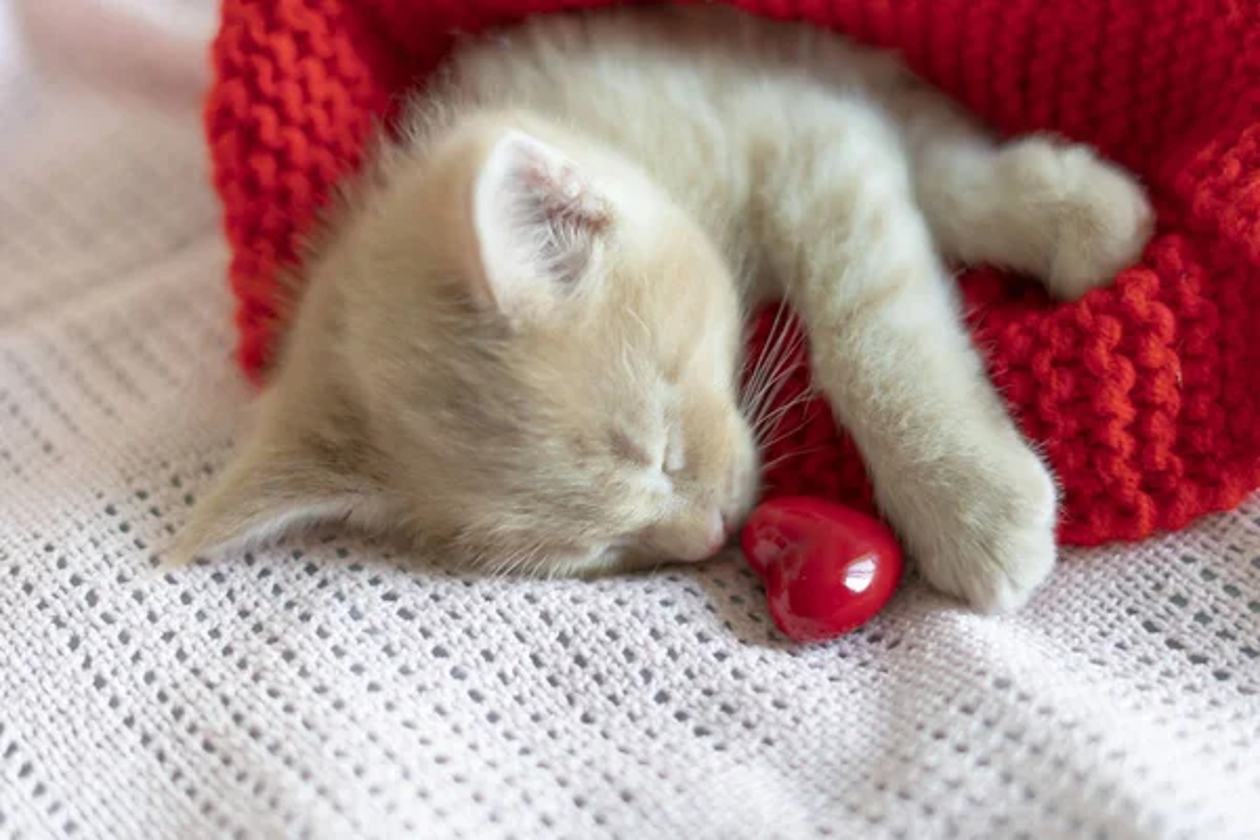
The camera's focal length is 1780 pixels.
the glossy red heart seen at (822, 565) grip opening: 20 millimeters.
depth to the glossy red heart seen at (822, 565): 219 millimeters.
